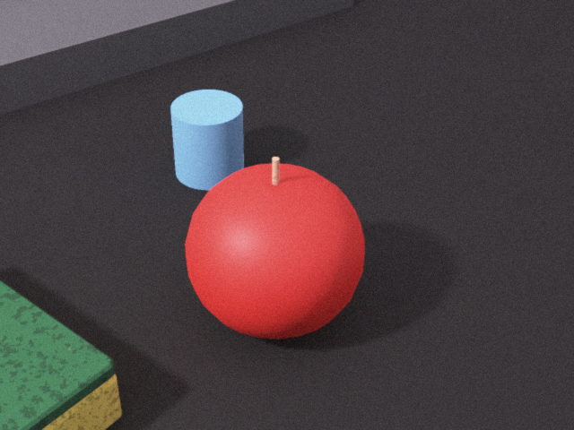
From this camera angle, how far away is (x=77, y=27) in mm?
540

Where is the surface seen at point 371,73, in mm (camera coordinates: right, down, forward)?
(48, -81, 502)

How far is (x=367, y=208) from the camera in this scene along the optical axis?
397mm

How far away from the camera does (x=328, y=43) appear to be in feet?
1.747

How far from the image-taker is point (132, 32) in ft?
1.591

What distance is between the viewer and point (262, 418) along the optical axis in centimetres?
29.9

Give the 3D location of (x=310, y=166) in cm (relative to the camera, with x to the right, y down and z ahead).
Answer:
(1.2, -2.4, 42.4)

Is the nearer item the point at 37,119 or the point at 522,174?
the point at 522,174

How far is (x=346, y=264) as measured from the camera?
30.3 centimetres

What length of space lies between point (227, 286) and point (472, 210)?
14.6cm

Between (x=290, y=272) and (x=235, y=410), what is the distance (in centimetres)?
5.3

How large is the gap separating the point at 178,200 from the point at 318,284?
12.4 cm

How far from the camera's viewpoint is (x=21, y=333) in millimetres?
292

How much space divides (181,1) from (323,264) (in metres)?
0.329

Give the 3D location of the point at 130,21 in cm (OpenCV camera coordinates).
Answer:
(-9.8, -12.1, 54.7)

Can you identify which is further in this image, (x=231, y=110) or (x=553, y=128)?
(x=553, y=128)

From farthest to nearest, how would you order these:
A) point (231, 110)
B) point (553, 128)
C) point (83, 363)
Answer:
1. point (553, 128)
2. point (231, 110)
3. point (83, 363)

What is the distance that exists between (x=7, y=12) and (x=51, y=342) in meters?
0.332

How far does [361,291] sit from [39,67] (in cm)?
22.2

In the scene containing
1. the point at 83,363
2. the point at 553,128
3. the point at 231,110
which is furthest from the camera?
the point at 553,128

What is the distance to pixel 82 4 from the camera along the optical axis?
1.861 ft

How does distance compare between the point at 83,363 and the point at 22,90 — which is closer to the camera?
the point at 83,363

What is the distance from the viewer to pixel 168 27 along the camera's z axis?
19.59 inches
